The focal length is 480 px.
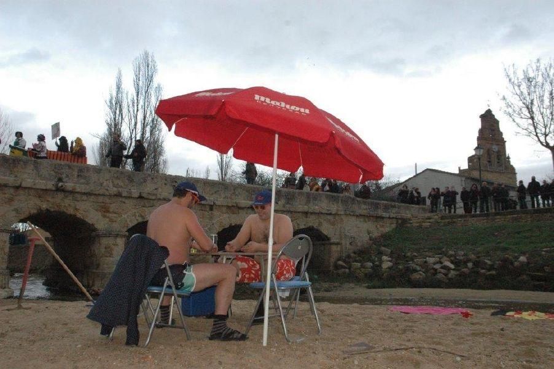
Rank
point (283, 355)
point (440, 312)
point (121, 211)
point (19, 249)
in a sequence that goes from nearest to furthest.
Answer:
point (283, 355) → point (440, 312) → point (121, 211) → point (19, 249)

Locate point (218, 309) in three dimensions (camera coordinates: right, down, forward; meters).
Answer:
(-0.44, 0.92, 3.59)

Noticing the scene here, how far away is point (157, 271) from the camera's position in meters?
3.42

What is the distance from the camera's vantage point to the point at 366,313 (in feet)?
18.9

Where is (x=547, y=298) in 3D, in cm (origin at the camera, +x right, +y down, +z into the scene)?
(486, 205, 870)

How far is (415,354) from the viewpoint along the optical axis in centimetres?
335

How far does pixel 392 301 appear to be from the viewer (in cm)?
884

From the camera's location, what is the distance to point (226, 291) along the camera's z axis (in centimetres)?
364

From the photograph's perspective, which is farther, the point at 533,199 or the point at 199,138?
the point at 533,199

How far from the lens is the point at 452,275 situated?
13148 mm

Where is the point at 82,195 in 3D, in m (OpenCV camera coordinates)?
(-4.46, 0.25, 11.10)

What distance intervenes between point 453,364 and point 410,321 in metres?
1.84

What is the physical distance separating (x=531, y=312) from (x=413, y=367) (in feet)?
11.8

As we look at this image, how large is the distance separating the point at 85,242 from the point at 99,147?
45.9 feet

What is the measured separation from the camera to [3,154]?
10266 mm

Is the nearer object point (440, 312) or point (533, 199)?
point (440, 312)

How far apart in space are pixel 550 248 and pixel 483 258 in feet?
5.55

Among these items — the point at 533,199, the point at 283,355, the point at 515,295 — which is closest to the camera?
the point at 283,355

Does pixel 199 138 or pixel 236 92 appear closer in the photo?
pixel 236 92

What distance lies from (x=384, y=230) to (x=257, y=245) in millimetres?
14810

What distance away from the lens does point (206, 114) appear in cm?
326

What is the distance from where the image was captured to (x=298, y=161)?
498 centimetres

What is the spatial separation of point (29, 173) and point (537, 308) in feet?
32.4
